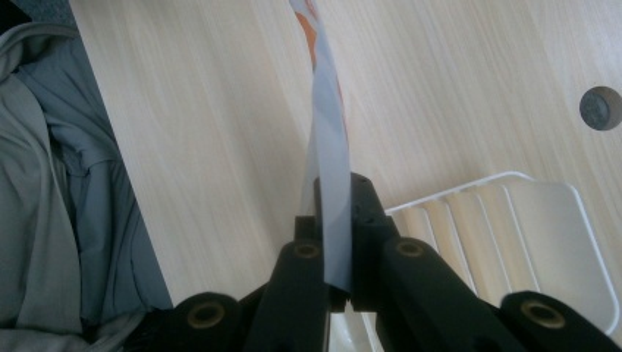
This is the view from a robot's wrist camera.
> How far off is the grey garment from whoever took this picture?
14.4 in
